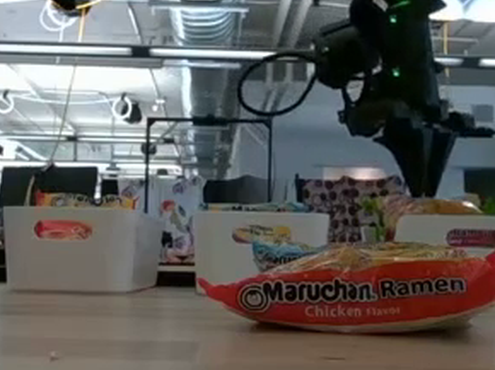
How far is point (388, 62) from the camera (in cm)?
61.3
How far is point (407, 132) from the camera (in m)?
0.57
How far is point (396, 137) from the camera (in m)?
0.59
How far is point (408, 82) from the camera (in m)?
0.60
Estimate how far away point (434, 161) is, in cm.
62.5
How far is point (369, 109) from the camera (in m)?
0.56
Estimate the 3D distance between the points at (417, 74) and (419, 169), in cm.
10.3
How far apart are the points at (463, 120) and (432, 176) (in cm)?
7.7
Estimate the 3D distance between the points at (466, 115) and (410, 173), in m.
0.11
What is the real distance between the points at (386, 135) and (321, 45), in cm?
15.1
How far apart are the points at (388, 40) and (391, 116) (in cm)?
12.2
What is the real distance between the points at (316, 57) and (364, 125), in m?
0.15
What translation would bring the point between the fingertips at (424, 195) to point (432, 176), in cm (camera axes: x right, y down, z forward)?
1.3, -2.1, 0.9
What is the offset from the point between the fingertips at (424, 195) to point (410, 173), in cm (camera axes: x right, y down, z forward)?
-2.0, -2.4, -1.6
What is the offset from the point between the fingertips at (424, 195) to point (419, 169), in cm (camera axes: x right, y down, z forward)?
-1.4, -2.7, -2.4
